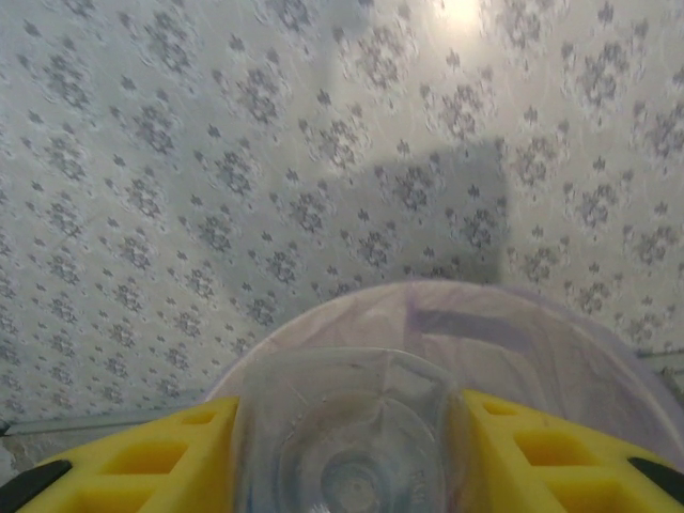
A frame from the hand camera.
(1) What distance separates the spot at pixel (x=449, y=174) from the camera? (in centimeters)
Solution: about 41.3 cm
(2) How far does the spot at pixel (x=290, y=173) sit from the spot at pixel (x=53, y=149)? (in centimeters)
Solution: about 25.4 cm
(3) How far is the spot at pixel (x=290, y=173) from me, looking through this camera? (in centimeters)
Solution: about 42.9 cm
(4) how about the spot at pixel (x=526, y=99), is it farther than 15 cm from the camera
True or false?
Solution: true
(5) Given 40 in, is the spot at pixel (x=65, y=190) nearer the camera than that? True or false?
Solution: true
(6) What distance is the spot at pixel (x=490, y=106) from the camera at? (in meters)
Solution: about 0.370 m
